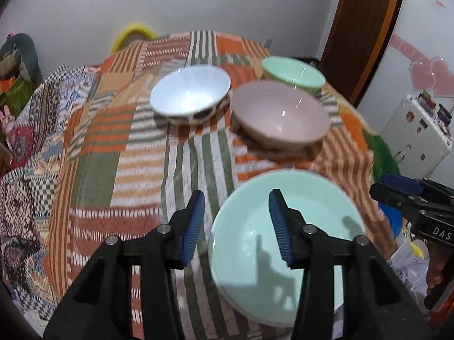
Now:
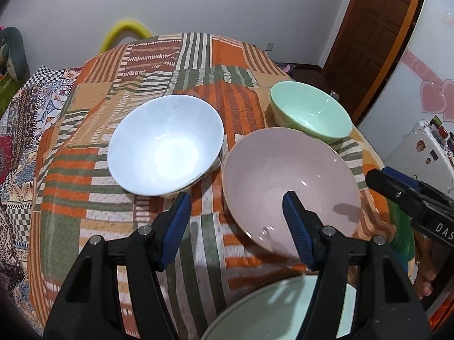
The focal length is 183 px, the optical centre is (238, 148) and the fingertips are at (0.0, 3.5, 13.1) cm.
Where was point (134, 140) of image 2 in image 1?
[167, 94]
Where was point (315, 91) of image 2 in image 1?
[297, 62]
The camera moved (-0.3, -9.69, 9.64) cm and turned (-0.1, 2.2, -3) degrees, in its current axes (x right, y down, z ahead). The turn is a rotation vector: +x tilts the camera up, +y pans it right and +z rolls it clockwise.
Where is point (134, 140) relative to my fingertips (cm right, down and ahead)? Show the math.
Match in image 1: (167, 94)
Lens distortion: too large to triangulate
Estimated depth: about 21.0 cm
Right of the camera: about -13.5 cm
Down from the camera: about -1.0 cm
Offset = (right, down, depth) - fingertips = (-13.5, -1.0, 21.0) - (0.0, 3.5, 13.1) = (-13.5, -4.5, 7.9) cm
Would closing now pinch that exact spot? no
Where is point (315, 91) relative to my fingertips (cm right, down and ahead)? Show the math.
Match in image 1: (297, 62)
Lens distortion: too large to triangulate
Estimated depth: about 30.9 cm
Right of the camera: about 14.5 cm
Down from the camera: about -10.6 cm
Offset = (right, down, depth) - fingertips = (14.5, -10.6, 30.9) - (0.0, 3.5, 13.1) = (14.5, -14.1, 17.8) cm
Would closing now pinch that exact spot? no
